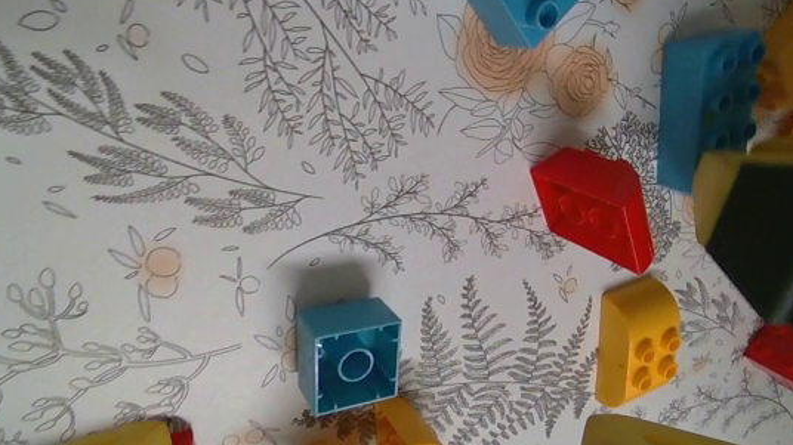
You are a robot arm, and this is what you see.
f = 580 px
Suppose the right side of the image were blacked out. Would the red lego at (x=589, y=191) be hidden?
Yes
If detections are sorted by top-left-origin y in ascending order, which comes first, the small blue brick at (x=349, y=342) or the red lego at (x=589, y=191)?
The red lego
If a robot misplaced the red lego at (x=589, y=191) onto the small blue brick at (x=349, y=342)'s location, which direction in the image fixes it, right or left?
Right
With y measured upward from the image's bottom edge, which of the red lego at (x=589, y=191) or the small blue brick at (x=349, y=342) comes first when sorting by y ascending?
The small blue brick
